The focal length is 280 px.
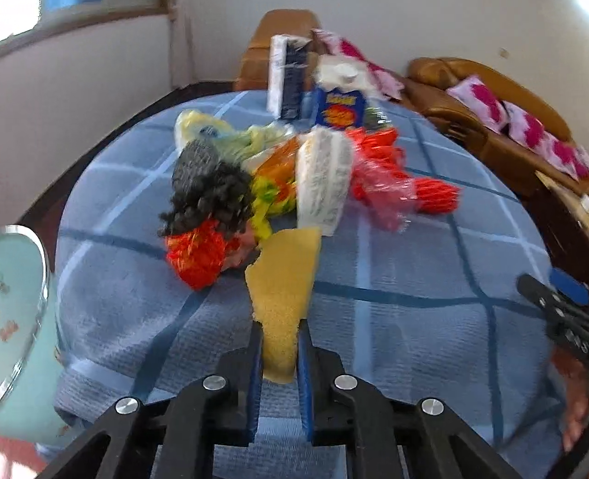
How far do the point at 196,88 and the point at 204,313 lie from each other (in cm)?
276.6

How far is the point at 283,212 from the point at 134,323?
143 millimetres

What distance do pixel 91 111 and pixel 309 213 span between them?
1.727 m

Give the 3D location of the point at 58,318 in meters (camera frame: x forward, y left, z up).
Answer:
(0.142, 0.165, -0.052)

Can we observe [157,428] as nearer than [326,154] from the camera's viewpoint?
Yes

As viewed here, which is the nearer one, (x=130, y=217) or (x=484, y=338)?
(x=484, y=338)

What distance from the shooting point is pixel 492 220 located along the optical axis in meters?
0.286

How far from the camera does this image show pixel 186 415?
0.058 meters

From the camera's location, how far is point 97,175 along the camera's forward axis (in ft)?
0.817

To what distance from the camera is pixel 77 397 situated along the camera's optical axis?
0.102m

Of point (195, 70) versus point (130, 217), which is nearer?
point (130, 217)

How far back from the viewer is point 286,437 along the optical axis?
0.103m

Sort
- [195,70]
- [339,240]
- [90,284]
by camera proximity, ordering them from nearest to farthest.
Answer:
1. [90,284]
2. [339,240]
3. [195,70]

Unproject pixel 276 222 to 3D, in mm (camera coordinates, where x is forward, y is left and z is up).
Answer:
(234, 14, 14)

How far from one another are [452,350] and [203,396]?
0.498ft

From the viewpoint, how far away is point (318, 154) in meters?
0.213

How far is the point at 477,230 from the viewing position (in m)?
0.270

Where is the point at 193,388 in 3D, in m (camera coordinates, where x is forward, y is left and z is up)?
(0.069, 0.028, -0.042)

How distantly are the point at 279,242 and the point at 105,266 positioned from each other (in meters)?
0.128

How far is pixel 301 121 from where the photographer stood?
16.29 inches

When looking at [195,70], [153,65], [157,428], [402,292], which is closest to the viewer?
[157,428]

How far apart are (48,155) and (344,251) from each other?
1.537 m

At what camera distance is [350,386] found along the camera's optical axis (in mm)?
74
